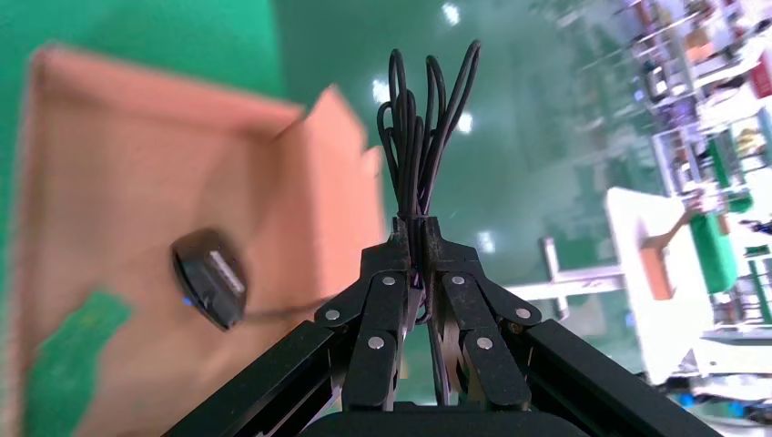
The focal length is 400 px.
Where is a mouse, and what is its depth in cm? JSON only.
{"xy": [211, 275], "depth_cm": 32.1}
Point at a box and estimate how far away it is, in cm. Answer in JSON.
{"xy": [118, 173], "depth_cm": 30.0}
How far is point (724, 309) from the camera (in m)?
3.640
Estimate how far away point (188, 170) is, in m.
0.338
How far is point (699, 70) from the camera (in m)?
4.524
